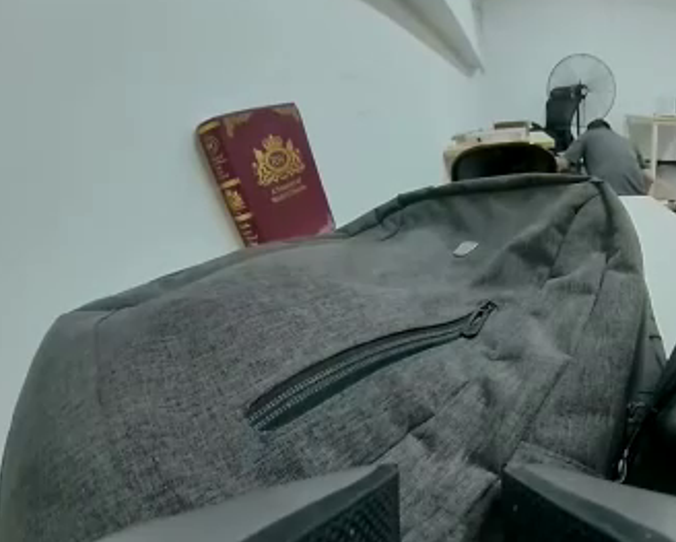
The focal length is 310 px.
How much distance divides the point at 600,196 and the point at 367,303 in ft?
0.598

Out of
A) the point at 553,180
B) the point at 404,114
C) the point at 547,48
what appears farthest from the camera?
the point at 547,48

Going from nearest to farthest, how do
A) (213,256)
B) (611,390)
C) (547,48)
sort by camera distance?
(611,390) < (213,256) < (547,48)

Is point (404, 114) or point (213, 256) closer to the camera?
point (213, 256)

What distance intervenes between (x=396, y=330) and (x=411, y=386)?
2.9 centimetres

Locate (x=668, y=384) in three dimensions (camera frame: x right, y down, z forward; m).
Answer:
(0.131, 0.045, 0.073)

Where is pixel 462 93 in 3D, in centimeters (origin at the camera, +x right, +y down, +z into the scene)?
(98.4, -161.6, 247.1)

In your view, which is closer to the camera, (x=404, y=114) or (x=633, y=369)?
(x=633, y=369)

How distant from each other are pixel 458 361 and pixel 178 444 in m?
0.123

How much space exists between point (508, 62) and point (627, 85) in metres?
1.555

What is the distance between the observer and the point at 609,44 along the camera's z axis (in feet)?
7.952

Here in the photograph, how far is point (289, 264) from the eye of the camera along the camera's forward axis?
7.87 inches

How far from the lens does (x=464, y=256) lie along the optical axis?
262mm

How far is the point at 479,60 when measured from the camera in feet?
9.486

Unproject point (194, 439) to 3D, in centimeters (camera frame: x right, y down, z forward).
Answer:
(-4.8, 5.0, 9.2)

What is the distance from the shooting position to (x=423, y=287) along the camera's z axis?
0.699 feet

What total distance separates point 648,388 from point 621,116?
184.25 inches

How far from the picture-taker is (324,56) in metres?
0.711

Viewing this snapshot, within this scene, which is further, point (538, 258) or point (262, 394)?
point (538, 258)

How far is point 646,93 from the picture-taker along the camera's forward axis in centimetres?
237.2

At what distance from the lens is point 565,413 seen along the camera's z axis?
0.301 ft

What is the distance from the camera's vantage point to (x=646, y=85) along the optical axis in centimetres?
232.9

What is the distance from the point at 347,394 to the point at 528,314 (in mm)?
113
